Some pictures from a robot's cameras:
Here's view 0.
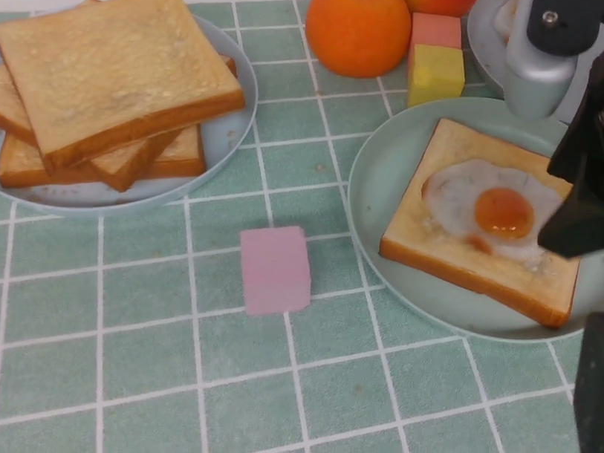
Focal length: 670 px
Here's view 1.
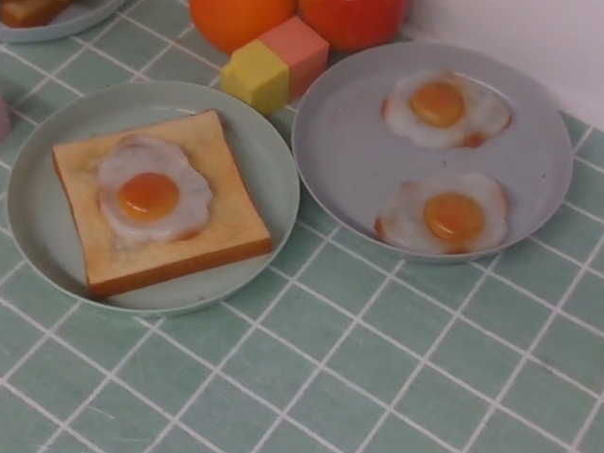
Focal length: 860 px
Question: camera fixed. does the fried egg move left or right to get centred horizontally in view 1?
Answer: Right.

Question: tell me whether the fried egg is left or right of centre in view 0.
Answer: Right.

